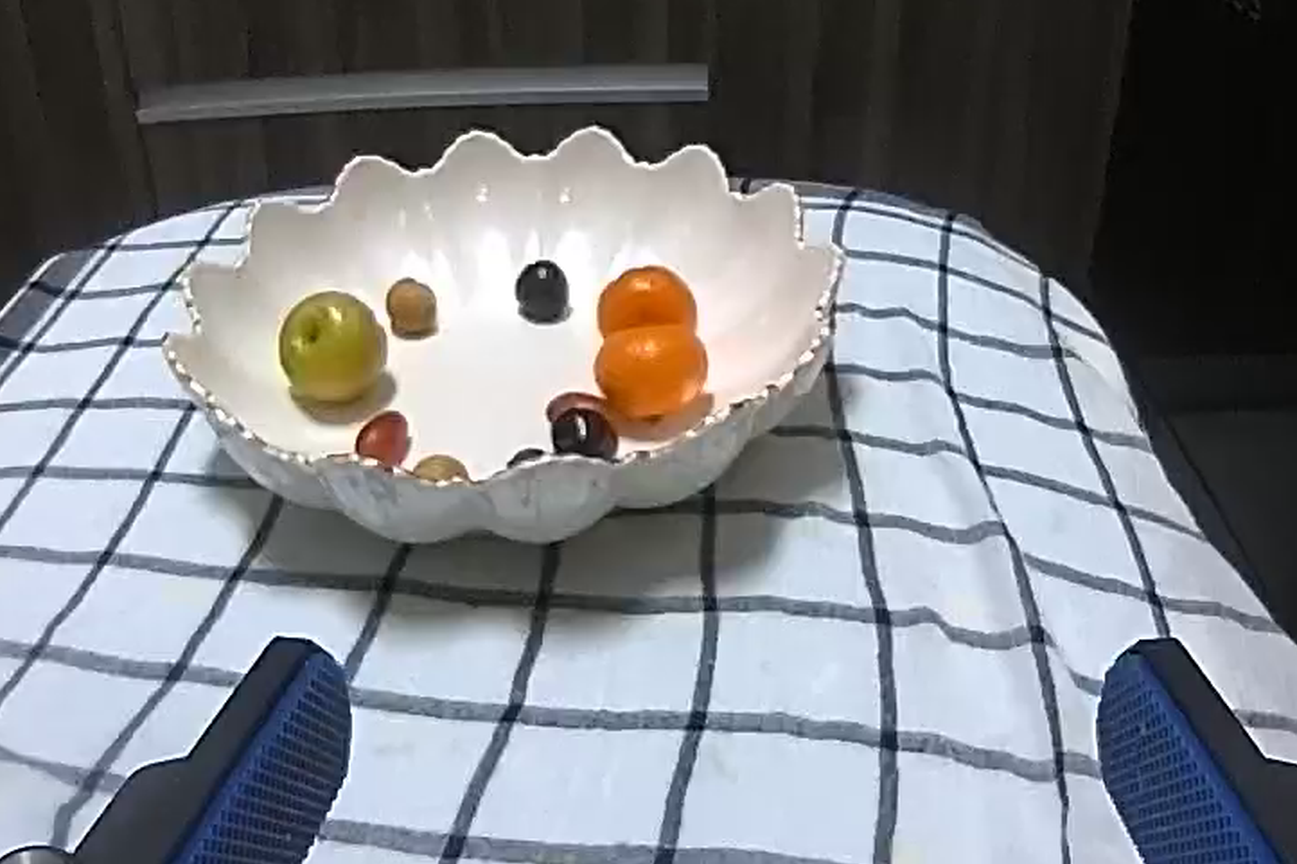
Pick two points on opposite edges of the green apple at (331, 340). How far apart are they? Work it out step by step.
Actual size ~ 5.1 cm
Endpoints: (331, 291), (331, 410)
Size in the image = 410 - 291 = 119 px
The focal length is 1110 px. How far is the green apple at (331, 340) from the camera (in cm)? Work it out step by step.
Depth = focal length * actual size / size in the image = 1110 * 5.1 / 119 = 47.6 cm
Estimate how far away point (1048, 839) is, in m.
0.287
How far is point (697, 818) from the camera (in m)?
0.307
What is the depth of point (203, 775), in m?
0.083
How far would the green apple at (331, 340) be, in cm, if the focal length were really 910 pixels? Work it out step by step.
Depth = focal length * actual size / size in the image = 910 * 5.1 / 119 = 39.0 cm
